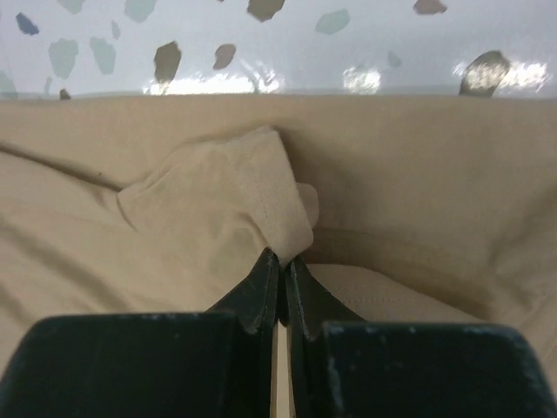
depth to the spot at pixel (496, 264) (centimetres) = 14
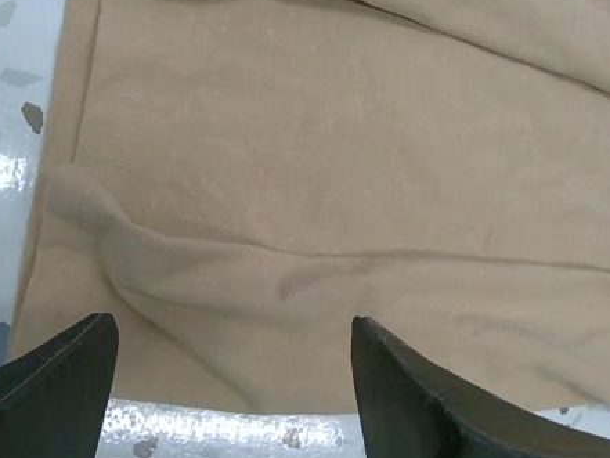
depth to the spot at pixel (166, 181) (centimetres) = 22
